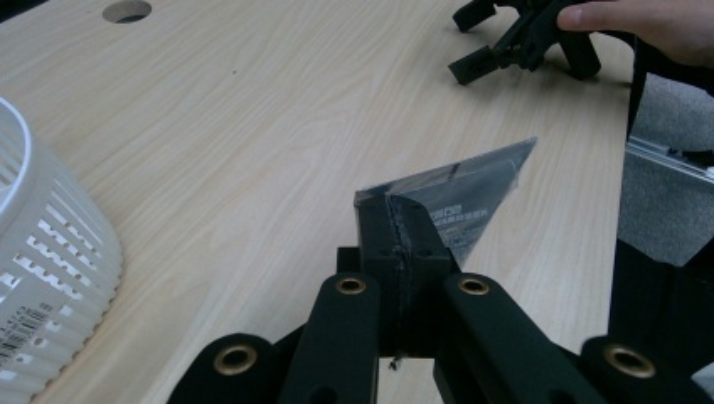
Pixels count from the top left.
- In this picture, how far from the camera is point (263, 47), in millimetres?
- around 373 millimetres
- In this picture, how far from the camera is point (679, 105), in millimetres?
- around 1380 millimetres
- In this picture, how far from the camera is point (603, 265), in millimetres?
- around 256 millimetres
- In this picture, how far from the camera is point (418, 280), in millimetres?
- around 82 millimetres
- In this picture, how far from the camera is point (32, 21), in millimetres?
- around 378 millimetres
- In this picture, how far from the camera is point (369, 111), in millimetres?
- around 329 millimetres
